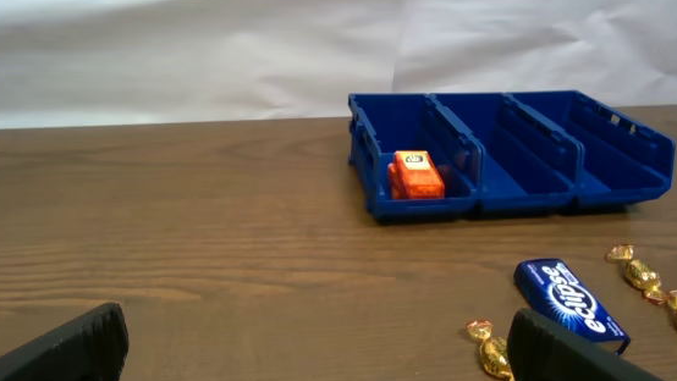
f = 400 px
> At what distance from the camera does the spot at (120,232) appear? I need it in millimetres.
368 mm
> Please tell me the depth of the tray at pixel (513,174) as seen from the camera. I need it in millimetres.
483 mm
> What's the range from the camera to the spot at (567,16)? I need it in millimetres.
603 mm
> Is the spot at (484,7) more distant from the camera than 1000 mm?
no
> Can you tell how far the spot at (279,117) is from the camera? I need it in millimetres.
606 mm
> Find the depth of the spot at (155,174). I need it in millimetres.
460 mm
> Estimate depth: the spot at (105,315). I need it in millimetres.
88 mm
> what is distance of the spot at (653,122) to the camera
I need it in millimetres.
662 mm
